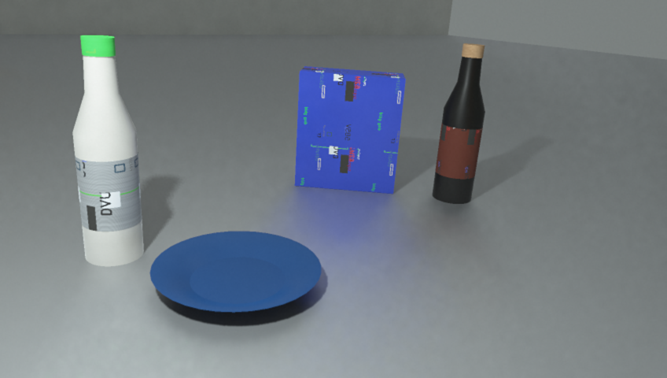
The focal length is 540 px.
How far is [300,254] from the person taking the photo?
1.919ft

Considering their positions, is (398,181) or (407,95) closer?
(398,181)

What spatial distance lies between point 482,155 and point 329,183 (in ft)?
1.317

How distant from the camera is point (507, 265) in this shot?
0.626 meters

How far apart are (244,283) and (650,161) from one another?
97.2cm

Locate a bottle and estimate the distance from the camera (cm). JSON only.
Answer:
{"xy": [107, 161], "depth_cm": 52.8}

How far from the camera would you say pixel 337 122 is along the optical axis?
80.1cm

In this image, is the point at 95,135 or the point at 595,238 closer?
the point at 95,135

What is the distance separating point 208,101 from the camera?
1.429m

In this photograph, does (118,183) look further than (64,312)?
Yes

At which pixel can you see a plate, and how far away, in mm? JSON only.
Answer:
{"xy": [235, 271], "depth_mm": 564}

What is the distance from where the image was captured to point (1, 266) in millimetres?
550

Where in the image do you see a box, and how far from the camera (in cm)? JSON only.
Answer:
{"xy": [348, 129], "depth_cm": 80.3}

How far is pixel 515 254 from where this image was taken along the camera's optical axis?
656 mm

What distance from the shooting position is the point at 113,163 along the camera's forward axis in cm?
53.1

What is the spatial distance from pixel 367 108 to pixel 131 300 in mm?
435

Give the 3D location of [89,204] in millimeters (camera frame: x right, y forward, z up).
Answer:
(-247, 542, -16)

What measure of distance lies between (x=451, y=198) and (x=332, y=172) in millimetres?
185

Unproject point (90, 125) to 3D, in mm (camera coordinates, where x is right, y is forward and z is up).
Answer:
(-234, 518, 61)

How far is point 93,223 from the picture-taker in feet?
1.798
